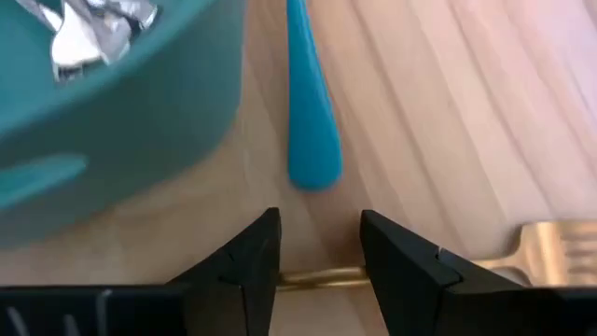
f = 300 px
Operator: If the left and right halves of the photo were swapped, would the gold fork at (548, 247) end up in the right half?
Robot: no
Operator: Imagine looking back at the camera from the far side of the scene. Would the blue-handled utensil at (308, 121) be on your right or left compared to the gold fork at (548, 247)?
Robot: right
